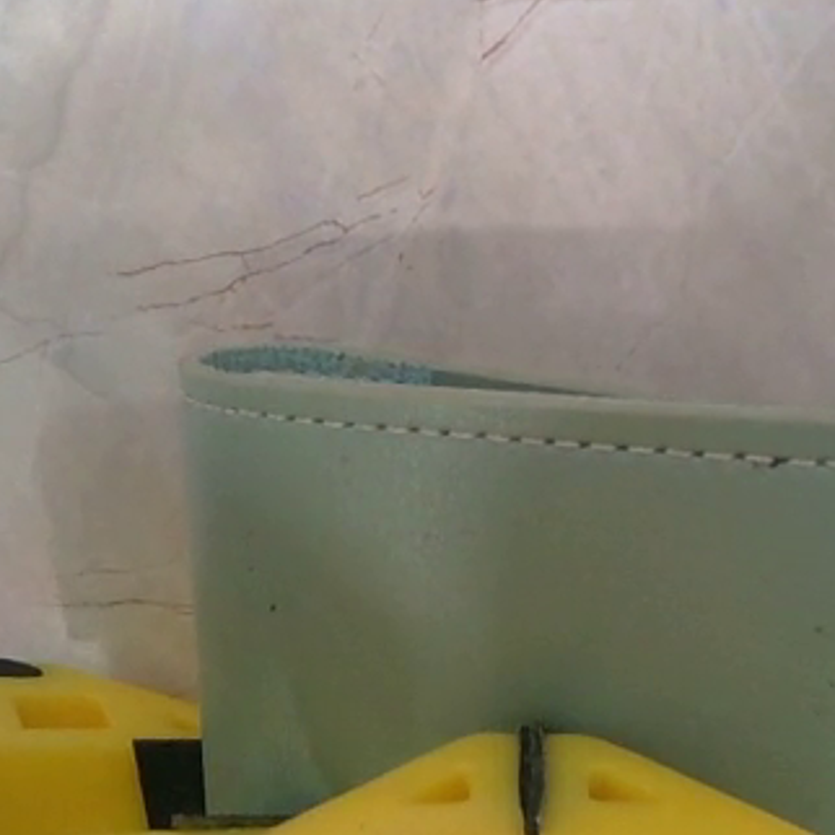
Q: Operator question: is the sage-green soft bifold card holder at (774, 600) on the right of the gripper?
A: Yes.
